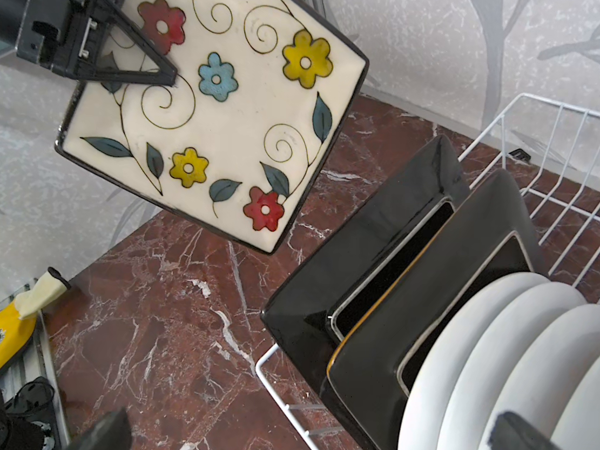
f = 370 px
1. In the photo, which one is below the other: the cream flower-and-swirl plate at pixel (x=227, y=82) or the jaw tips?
The jaw tips.
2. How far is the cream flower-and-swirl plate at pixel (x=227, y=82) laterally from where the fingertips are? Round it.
Left: 7 cm.
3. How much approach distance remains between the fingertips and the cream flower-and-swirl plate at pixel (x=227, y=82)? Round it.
29 cm.
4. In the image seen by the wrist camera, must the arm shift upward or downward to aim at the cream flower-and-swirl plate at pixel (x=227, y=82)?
Up.
